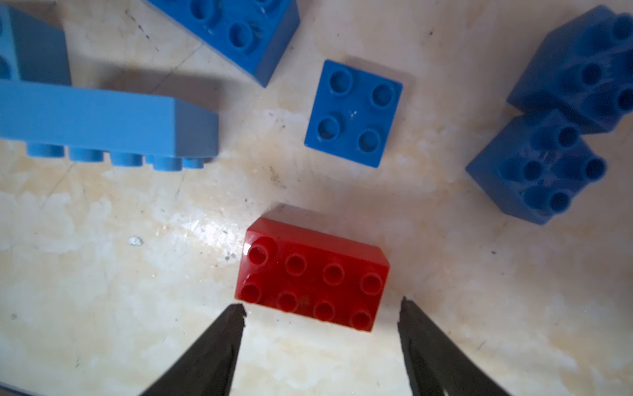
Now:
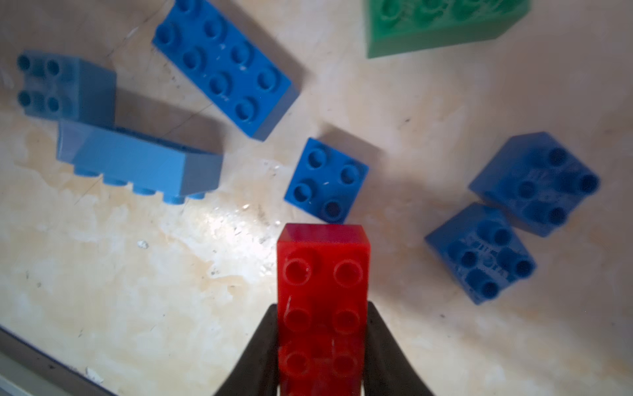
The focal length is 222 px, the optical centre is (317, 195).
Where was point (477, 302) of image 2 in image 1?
[541, 221]
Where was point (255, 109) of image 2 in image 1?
[254, 34]
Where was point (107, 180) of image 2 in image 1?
[75, 156]
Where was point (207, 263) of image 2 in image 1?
[218, 247]
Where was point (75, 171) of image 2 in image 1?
[29, 152]
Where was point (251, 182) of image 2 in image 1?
[257, 141]
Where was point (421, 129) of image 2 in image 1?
[447, 41]
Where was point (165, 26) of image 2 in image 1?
out of view
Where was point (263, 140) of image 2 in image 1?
[265, 84]
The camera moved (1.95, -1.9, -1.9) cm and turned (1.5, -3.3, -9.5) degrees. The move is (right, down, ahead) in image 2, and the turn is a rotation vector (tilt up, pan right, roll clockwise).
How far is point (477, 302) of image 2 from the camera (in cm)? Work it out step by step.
In image 1: (541, 221)
Lens distortion: small, but non-square pixels can throw off triangulation
Depth by eye ≈ 10.4 cm
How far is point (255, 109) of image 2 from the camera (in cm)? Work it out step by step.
In image 1: (254, 34)
Lens distortion: small, but non-square pixels can throw off triangulation
Depth by eye ≈ 10.3 cm
